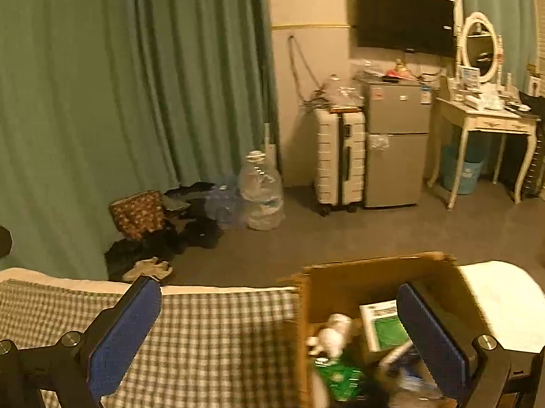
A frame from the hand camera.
Question: To place the green packet at the white bottle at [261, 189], which direction across the image would it travel, left or right?
Answer: left

Question: The green packet is fixed in place. Closer to the camera or farther from it: which way does the white bottle have to go to reach it?
Answer: closer

Question: The white bottle stays where it is. Does the box at [330, 288] need to move up or down in the image to get there?
Answer: up

Question: In this gripper camera view, is the white bottle narrow enough to fit between fingers that open to 300 mm?
Answer: yes

Question: Toward the box at [330, 288] in the image: is the green packet moved up or down?
Answer: up

Question: From the white plush toy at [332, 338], which vertical direction in the image leads to the white bottle? Say up or down.
Answer: up

Question: Looking at the white plush toy, would the white bottle have to come closer to the camera or go farther from it to end up there?
Answer: closer

